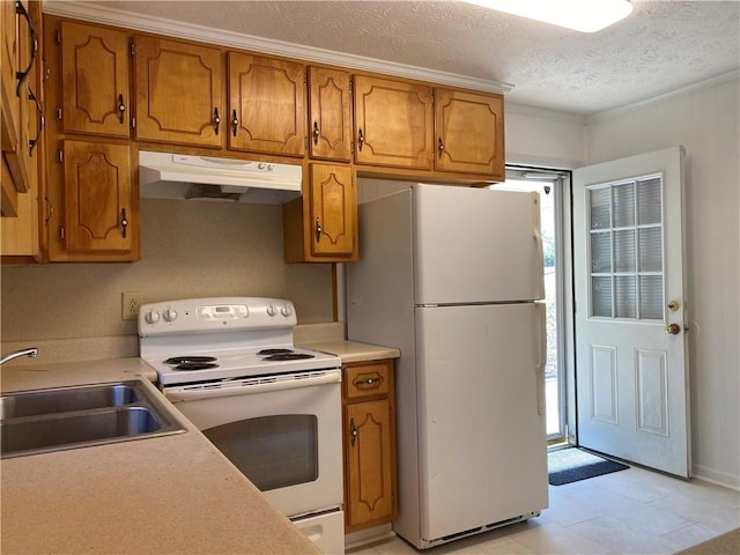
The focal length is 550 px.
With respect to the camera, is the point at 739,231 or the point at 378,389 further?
the point at 739,231

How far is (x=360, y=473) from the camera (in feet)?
8.29

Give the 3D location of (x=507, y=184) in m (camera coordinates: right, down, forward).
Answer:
(0.96, -0.65, 3.86)

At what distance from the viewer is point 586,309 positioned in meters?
3.83

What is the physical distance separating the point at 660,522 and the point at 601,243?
1775mm

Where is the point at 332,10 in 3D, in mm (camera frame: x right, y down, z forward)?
(-154, -1091, 2244)

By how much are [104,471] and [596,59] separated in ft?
9.53

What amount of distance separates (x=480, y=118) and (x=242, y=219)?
1425mm

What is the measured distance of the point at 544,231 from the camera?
406 cm

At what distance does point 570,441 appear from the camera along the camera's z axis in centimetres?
397

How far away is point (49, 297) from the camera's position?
7.98ft

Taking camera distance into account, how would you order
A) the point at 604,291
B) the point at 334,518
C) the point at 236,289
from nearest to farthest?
the point at 334,518
the point at 236,289
the point at 604,291

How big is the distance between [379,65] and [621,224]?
1938mm

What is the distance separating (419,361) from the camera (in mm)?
2492

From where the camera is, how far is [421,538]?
248cm

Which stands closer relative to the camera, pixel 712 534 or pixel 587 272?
pixel 712 534

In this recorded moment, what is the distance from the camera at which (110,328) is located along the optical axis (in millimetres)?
2537

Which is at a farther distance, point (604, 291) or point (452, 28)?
point (604, 291)

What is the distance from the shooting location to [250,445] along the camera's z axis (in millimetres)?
2217

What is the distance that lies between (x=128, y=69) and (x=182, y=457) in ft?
5.98

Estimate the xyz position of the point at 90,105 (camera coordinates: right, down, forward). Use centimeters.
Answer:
(-112, -69, 220)

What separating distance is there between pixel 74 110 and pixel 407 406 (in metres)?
1.89

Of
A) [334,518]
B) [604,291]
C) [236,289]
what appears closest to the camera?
[334,518]
